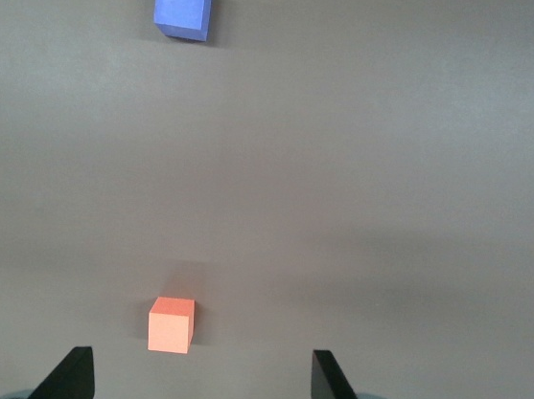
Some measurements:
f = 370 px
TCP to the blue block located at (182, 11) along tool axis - 32.0 cm
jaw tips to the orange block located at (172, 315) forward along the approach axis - 37.7 cm
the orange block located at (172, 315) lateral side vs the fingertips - Left
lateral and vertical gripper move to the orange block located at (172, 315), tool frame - 7.3 cm to the left / 12.4 cm down
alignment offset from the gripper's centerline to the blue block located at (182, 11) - 4.5 cm to the left / 28.1 cm up
